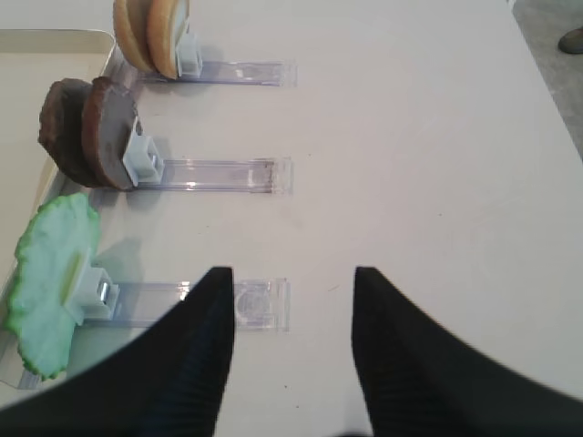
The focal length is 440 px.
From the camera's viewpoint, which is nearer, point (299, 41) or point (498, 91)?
point (498, 91)

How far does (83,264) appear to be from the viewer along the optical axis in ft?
0.971

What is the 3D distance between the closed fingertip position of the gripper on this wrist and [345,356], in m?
0.214

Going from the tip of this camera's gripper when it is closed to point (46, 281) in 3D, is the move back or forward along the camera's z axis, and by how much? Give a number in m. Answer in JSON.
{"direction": "forward", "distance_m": 0.137}

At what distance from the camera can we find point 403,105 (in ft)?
1.530

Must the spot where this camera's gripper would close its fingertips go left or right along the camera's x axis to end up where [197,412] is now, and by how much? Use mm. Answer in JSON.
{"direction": "left", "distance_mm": 18}

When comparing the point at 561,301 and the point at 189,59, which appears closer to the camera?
the point at 561,301

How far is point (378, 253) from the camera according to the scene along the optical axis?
1.198 feet

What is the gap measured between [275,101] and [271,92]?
0.050 ft

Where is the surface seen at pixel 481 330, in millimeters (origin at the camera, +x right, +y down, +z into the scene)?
(137, 92, 328)

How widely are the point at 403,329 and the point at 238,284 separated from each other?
0.275m

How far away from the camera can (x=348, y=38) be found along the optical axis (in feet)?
1.754

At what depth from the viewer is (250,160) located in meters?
0.424

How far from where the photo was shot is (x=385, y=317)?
0.089m

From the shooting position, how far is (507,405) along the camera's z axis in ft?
0.190

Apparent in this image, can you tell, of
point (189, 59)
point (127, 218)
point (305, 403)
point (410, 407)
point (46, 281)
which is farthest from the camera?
point (189, 59)

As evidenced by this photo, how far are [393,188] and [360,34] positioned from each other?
0.235 metres

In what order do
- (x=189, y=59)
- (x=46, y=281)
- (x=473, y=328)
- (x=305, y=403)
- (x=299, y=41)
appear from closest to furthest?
1. (x=46, y=281)
2. (x=305, y=403)
3. (x=473, y=328)
4. (x=189, y=59)
5. (x=299, y=41)

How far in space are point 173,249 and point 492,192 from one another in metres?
0.283

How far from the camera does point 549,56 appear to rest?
179.3cm

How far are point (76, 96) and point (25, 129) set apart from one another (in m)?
0.138

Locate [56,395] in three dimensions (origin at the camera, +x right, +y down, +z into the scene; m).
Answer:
(-0.033, 0.026, 0.062)

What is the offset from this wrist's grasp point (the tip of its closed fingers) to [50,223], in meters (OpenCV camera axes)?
(-0.142, -0.022, 0.142)

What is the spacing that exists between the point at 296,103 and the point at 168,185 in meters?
0.160

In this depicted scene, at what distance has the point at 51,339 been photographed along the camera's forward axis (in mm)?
269

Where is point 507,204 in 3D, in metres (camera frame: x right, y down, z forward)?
(0.188, 0.000, 0.393)

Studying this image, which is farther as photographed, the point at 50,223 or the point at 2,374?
the point at 2,374
